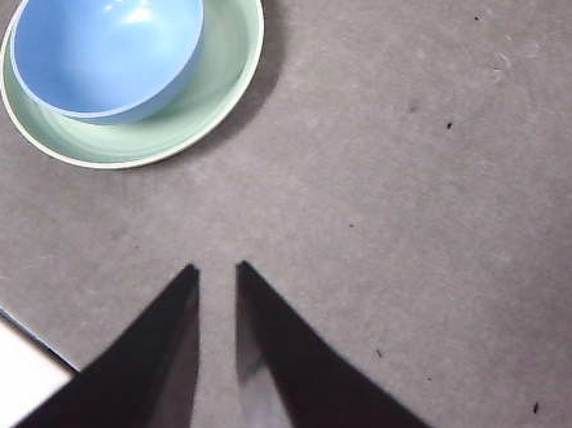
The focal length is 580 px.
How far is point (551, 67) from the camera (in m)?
0.376
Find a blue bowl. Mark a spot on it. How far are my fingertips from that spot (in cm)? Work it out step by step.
Where the fingertips would meet: at (219, 283), depth ≈ 12.3 cm
Blue bowl: at (105, 44), depth ≈ 44.0 cm
Forward = object depth - fingertip depth = 44.0 - 12.3 = 31.7 cm
Right of the fingertips ≈ -8.3 cm
Down from the fingertips ≈ -10.4 cm
Total distance = √(forward² + right² + down²) = √(31.7² + (-8.3)² + (-10.4)²) = 34.4 cm
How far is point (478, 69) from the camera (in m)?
0.385
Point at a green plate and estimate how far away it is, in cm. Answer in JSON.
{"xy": [234, 22], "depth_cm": 42.6}
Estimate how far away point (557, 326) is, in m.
0.318
